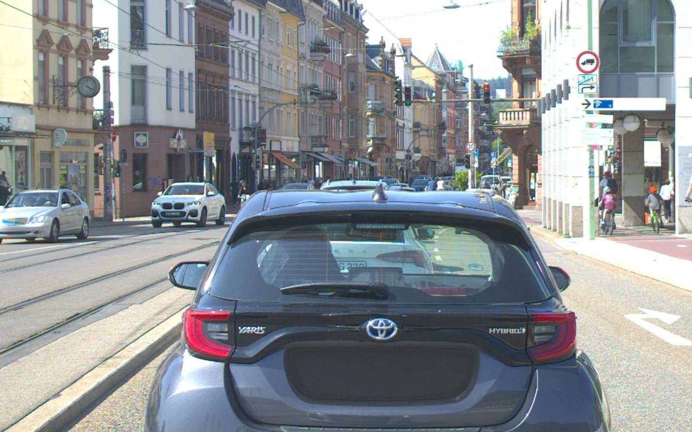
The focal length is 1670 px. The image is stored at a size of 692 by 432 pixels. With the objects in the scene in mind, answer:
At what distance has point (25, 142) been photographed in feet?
220

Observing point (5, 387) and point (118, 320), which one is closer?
point (5, 387)

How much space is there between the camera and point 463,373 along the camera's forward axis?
5904 millimetres

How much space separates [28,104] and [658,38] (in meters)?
28.7

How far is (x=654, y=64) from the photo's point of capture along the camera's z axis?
40792 millimetres

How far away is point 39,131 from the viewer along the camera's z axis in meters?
63.5

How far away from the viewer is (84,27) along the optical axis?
71.5 metres

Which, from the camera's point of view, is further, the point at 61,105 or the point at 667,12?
the point at 61,105

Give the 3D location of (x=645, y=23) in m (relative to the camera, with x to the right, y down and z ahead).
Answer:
(8.11, -5.20, 45.06)

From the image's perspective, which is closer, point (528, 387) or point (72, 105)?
point (528, 387)

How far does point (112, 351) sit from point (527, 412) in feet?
27.9

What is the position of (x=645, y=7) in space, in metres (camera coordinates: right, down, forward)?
(8.15, -5.65, 45.15)

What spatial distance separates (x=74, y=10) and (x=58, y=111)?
16.0ft

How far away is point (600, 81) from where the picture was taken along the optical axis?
41.1 meters

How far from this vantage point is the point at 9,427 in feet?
32.1

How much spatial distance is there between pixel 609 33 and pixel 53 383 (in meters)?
34.6

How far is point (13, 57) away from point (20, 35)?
922 mm

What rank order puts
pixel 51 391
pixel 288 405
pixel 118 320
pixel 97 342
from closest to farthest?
1. pixel 288 405
2. pixel 51 391
3. pixel 97 342
4. pixel 118 320

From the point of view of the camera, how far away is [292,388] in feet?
19.4

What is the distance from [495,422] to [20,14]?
207ft

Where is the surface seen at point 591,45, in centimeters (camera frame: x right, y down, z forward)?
(659, -457, 4468)

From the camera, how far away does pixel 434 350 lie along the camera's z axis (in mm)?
5955

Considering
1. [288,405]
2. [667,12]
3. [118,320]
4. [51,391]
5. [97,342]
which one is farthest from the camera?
[667,12]
